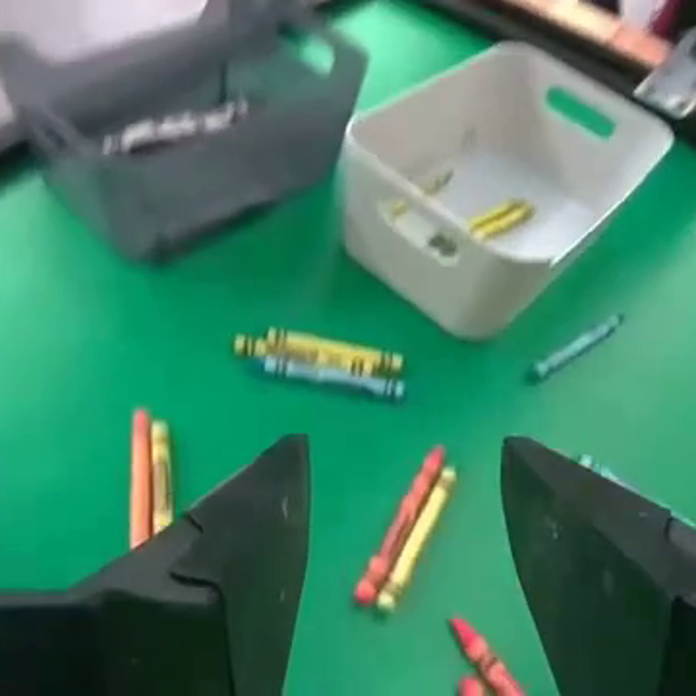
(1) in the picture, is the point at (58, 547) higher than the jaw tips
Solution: no
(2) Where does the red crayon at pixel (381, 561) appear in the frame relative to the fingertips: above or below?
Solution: below
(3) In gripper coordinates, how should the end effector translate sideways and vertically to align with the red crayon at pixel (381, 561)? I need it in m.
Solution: 0.003 right, then 0.131 down
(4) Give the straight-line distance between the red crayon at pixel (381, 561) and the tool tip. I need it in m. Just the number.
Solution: 0.192
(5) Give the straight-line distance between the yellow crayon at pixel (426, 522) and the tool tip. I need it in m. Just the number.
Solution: 0.202
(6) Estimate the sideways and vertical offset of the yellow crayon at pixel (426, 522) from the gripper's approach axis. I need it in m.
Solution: 0.025 right, then 0.123 down
